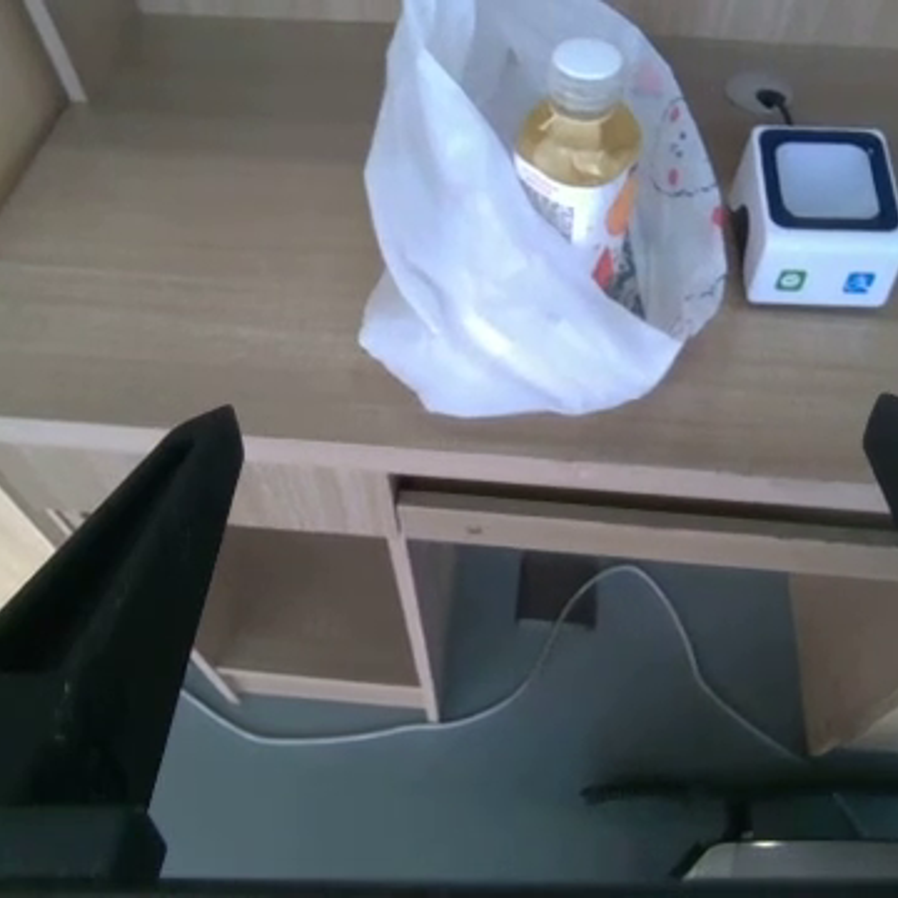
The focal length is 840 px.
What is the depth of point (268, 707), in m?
1.103
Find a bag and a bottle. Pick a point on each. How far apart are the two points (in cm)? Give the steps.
Bag: at (500, 333), depth ≈ 45.7 cm
Bottle: at (577, 158), depth ≈ 42.9 cm
Gap across the image ≈ 9.5 cm
Depth gap = 45.7 - 42.9 = 2.8 cm
Straight-line distance = √(gap across the image² + depth gap²) = √(9.5² + 2.8²) = 9.9 cm
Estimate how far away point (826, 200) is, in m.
0.522
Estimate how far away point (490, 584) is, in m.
1.194
